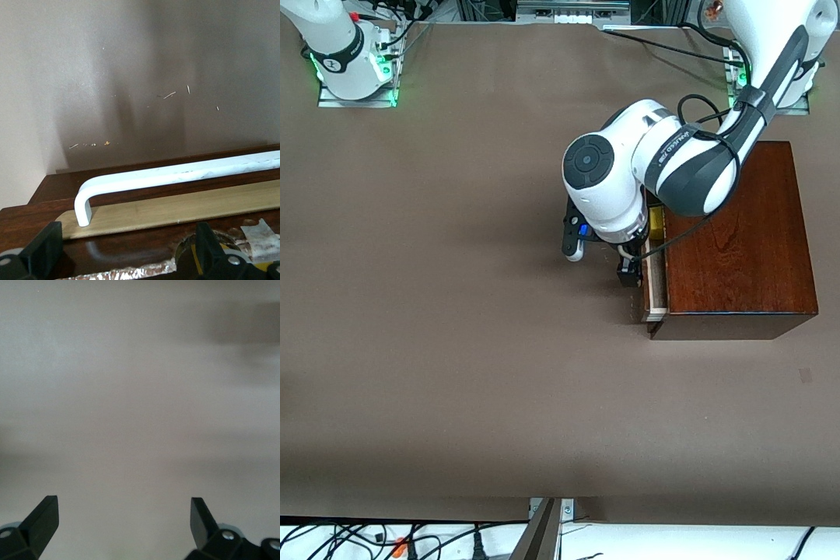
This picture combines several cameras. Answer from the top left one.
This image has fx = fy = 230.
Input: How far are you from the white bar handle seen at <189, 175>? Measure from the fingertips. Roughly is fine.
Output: 6 cm.
